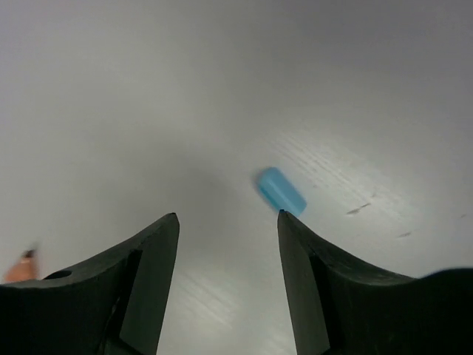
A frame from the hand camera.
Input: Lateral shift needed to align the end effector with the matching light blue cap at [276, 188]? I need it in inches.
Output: right 1.4 inches
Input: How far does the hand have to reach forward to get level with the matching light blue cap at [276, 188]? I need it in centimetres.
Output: roughly 5.8 centimetres
